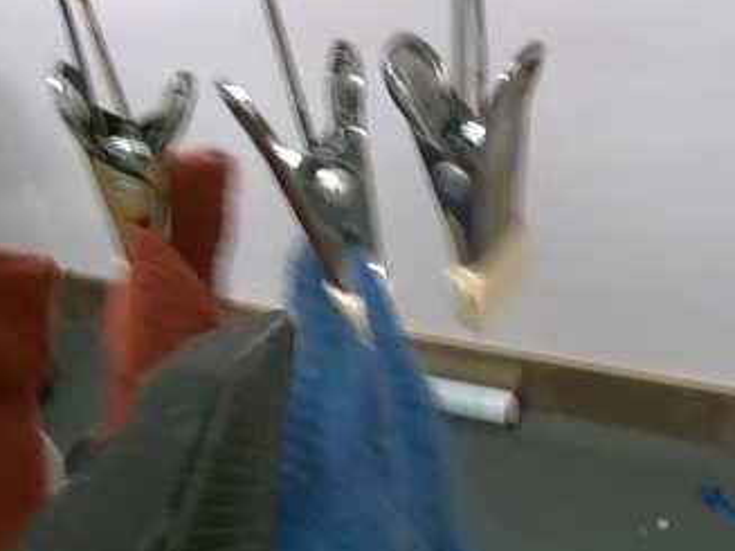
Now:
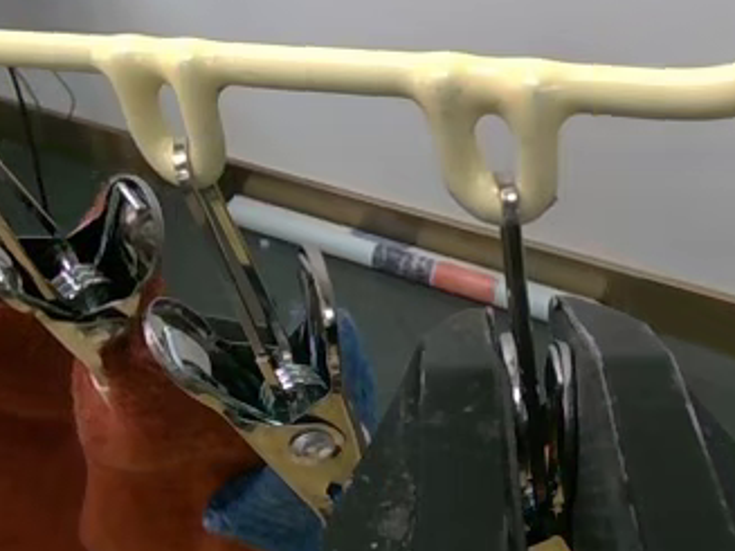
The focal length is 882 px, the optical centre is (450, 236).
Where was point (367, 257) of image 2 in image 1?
hidden
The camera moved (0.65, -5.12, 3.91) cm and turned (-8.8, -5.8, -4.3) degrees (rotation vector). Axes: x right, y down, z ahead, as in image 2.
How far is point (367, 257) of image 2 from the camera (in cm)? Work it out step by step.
Same point in image 1: hidden, so can't triangulate
Estimated depth ≈ 121.5 cm
